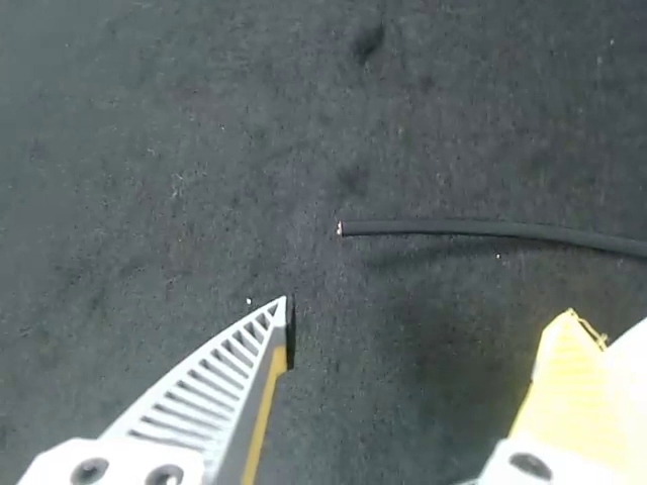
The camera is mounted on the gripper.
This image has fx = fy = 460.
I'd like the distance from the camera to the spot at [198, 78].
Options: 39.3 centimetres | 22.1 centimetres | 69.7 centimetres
22.1 centimetres
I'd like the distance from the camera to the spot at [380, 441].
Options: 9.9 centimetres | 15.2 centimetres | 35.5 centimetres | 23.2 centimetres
15.2 centimetres
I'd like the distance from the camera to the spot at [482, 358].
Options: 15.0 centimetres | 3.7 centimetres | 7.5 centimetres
15.0 centimetres
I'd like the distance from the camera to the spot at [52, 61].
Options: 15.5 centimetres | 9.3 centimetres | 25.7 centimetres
25.7 centimetres
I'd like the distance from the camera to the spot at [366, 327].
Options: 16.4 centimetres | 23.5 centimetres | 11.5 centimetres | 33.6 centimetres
16.4 centimetres
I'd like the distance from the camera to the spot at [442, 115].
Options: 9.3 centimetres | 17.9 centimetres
17.9 centimetres
